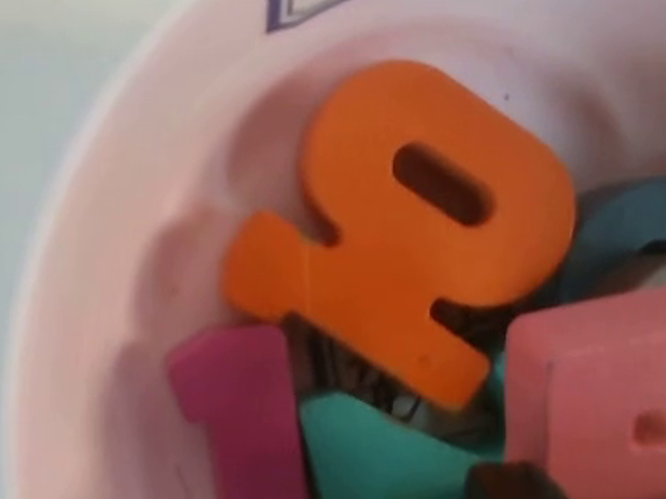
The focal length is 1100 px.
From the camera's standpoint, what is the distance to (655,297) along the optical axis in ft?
0.395

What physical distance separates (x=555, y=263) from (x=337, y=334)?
0.031 meters

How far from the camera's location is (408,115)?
147 millimetres

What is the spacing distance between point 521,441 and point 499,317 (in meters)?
0.035

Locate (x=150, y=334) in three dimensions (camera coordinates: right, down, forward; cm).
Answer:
(-2.5, 1.1, 14.8)

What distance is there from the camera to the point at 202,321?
150 mm

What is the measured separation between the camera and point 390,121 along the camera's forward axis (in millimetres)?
147

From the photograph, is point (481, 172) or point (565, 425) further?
point (481, 172)

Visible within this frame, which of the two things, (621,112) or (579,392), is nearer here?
(579,392)

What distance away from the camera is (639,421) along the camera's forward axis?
0.120 meters

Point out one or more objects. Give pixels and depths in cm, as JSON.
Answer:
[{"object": "orange numeral", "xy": [410, 224], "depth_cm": 14.6}]

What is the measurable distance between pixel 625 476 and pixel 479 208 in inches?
1.87

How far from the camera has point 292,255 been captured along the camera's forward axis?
0.144 metres

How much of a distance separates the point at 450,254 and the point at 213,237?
3.2 centimetres

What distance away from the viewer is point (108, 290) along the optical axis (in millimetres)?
131

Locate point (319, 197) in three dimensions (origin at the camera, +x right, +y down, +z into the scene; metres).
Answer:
(-0.002, -0.007, 0.145)

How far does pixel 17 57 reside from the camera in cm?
15.1

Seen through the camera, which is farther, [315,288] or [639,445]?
[315,288]
